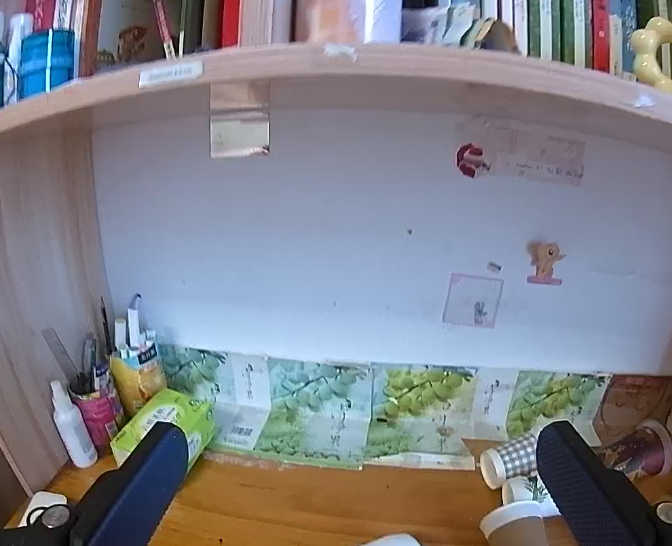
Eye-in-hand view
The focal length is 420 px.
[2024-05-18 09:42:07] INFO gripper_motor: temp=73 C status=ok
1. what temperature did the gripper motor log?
73 C
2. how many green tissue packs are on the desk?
just one
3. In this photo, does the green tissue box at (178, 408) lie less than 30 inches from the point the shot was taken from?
yep
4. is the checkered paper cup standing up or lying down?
lying on its side
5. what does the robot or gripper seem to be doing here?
probably tidying up paper cups on a desk
